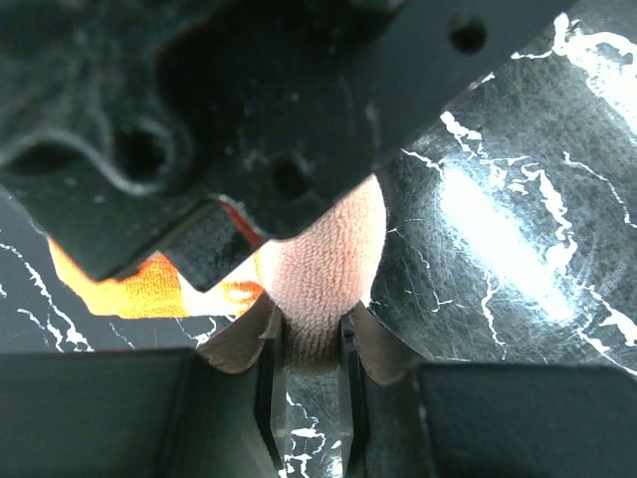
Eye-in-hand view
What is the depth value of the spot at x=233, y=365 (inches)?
2.7 in
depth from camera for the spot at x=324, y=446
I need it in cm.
19.5 cm
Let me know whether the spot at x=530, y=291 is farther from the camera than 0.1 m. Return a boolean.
True
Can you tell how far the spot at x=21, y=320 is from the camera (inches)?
8.7 in
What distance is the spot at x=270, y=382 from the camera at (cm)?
7.5 cm
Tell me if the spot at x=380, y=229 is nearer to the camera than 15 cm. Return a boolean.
True
